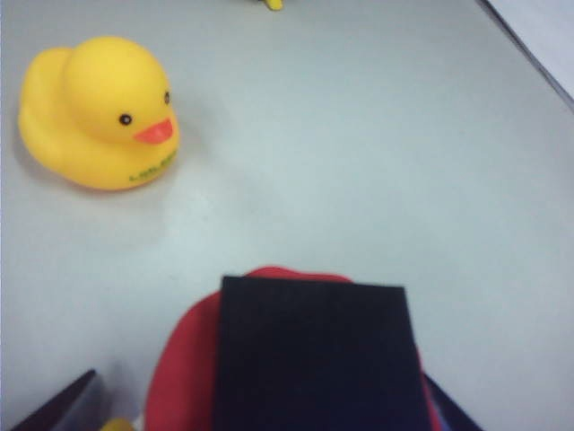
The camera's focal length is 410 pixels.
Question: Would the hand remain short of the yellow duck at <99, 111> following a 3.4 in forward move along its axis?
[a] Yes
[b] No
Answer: b

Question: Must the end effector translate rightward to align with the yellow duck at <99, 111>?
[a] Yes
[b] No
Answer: b

